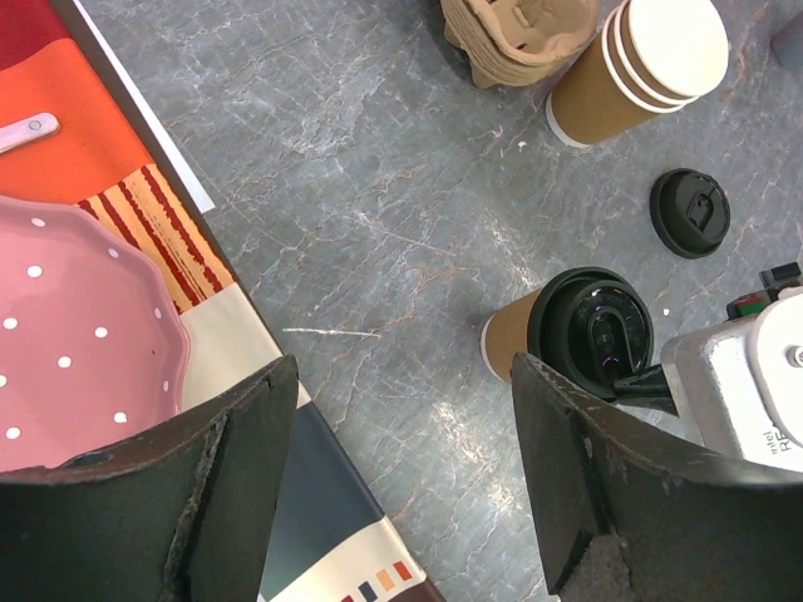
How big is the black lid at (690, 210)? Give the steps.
Actual span: about 8.3 cm
Edges: (690, 169), (690, 257)
Apparent span = 257 - 169 = 88 px
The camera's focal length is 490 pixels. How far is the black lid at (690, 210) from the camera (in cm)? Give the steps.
Distance = focal length * actual span / apparent span = 490 * 8.3 / 88 = 46.2 cm
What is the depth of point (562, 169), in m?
0.435
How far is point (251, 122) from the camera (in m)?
0.349
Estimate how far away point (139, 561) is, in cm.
6.4
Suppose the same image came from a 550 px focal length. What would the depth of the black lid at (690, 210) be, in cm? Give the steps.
Distance = focal length * actual span / apparent span = 550 * 8.3 / 88 = 51.9 cm
